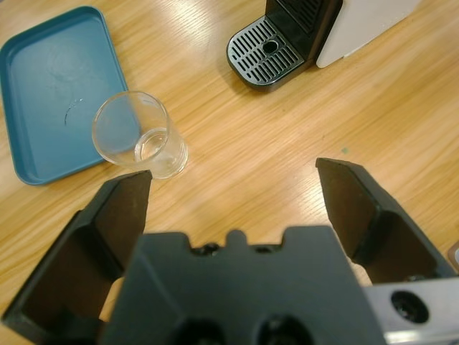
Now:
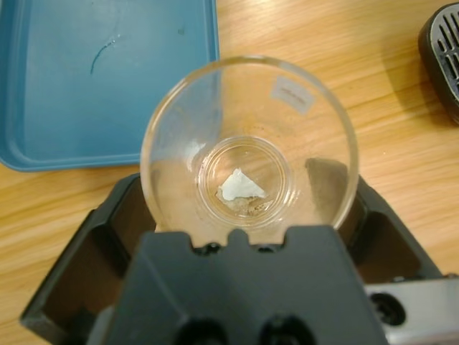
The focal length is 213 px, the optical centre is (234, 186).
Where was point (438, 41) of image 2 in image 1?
[232, 55]
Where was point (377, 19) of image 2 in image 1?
[211, 51]
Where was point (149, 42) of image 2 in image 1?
[93, 99]
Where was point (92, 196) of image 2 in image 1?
[82, 188]
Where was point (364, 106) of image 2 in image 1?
[215, 98]
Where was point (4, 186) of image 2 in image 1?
[29, 199]
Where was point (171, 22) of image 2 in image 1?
[102, 85]
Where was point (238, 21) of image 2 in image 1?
[138, 75]
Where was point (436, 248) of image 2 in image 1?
[272, 158]
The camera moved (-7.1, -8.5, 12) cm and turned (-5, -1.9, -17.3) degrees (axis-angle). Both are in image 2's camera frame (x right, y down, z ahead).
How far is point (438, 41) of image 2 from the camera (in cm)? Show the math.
Match in image 1: (232, 55)
Lens distortion: too large to triangulate
Depth ≈ 12.9 cm
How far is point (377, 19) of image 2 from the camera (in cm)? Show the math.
Match in image 1: (211, 51)
Lens distortion: small
With the camera's turn undone = (211, 51) rotated by (5, 1.9, 17.3) degrees = (263, 24)
Shift in x = 263 − 377 = -114 px
Pixels from centre = 263 − 234 = 29 px
Depth = (focal length × move right − pixels from centre × move ahead) ÷ shift = (213 × (-7.1) − 29 × 12) ÷ (-114) = (-1512.3 − 348) ÷ (-114) = -1860.3 ÷ (-114) = 16.3 cm
